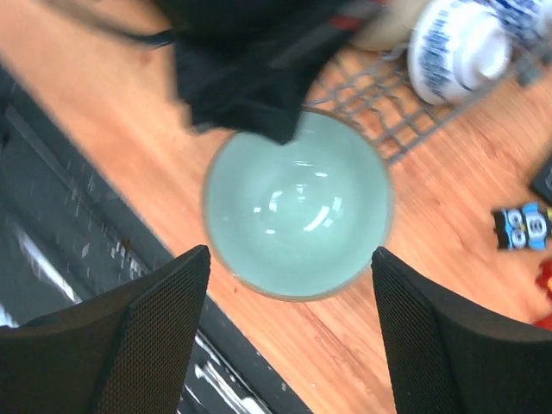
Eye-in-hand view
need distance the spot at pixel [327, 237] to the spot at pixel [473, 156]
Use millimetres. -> 286
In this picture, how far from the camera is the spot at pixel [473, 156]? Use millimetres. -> 431
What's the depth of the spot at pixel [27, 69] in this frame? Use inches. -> 16.4
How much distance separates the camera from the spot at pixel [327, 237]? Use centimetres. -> 24.9
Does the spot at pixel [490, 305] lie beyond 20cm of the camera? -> yep
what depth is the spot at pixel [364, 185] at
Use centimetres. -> 24.3
